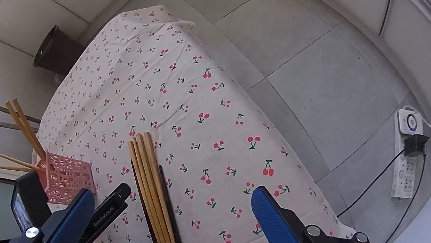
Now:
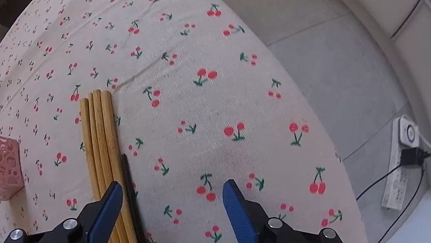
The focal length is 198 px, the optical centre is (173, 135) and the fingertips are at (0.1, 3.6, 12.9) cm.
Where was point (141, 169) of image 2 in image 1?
[173, 170]
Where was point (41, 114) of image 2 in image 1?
[108, 144]
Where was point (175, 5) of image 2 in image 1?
[185, 71]
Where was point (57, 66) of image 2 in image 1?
[116, 113]
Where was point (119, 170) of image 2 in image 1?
[157, 174]
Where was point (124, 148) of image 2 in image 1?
[162, 161]
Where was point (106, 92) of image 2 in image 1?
[146, 133]
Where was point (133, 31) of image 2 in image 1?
[163, 91]
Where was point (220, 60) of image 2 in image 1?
[211, 106]
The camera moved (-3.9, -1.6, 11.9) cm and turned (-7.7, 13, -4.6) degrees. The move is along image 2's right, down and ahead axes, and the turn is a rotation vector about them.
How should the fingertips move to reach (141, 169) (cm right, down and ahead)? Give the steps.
Same point in image 1: (173, 170)
Lens distortion: small
With the camera's turn undone = (173, 170) rotated by (7.7, -13, 4.6) degrees = (126, 142)
Disparity in y = 142 − 169 = -27 px
Pixels from centre = 142 − 135 = 7 px
Depth = (focal length × move down − pixels from centre × move ahead) / disparity = (198 × (-1.6) − 7 × 11.9) / (-27) = (-316.8 − 83.3) / (-27) = -400.1 / (-27) = 14.8 cm
Right of the camera = (x − centre x) × depth / focal length = (141 − 173) × 14.8 / 198 = -2.4 cm
Down from the camera = (y − centre y) × depth / focal length = (169 − 135) × 14.8 / 198 = 2.5 cm
Offset = (right, down, depth) − fingertips = (-2.4, 2.5, 14.8) − (0.1, 3.6, 12.9) = (-2.5, -1.1, 1.9) cm
Between the fingers? no
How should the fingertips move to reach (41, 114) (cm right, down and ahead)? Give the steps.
Same point in image 1: (108, 144)
Lens distortion: too large to triangulate
Depth ≈ 19.4 cm
Right of the camera ≈ -15.5 cm
Down from the camera ≈ -2.5 cm
Offset = (right, down, depth) − fingertips = (-15.5, -2.5, 19.4) − (0.1, 3.6, 12.9) = (-15.6, -6.1, 6.5) cm
Between the fingers? no
